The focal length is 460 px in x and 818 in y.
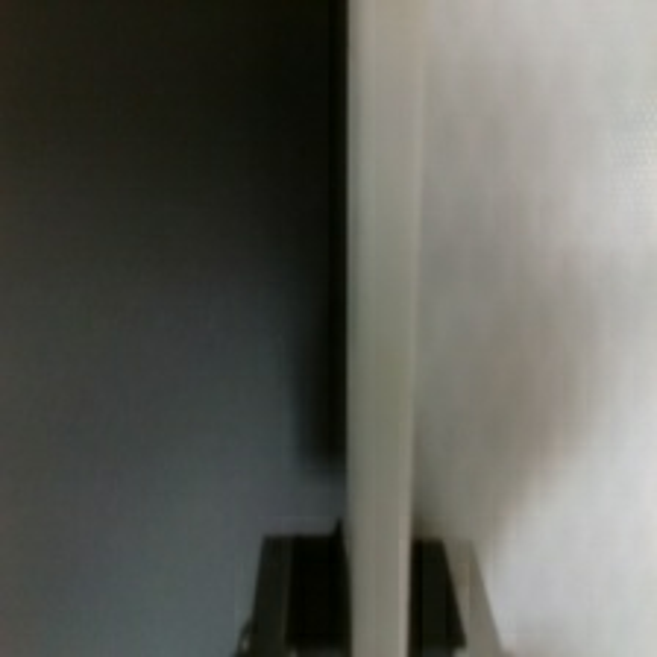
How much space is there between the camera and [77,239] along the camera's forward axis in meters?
0.096

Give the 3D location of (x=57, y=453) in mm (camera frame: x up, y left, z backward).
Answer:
(-16, 62, -105)

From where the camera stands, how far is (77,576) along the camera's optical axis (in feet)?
0.364

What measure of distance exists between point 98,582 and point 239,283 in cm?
5.6

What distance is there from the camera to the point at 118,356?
0.328ft

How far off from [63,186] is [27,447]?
0.118 ft

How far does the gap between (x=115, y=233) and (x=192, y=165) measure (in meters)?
0.018

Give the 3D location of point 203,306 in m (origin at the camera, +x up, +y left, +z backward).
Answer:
(0.002, 0.027, -0.097)

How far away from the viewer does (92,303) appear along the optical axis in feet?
0.320

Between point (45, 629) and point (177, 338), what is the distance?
58 millimetres

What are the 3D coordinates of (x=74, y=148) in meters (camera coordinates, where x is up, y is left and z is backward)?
(0.020, 0.051, -0.093)

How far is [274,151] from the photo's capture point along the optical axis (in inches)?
3.60

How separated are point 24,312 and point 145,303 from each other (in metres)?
0.025

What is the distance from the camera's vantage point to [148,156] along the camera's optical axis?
9.2cm

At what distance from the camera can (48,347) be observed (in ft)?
0.327

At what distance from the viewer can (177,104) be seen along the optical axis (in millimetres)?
90

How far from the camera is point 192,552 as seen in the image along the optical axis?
0.354 ft

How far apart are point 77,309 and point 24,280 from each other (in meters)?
0.011
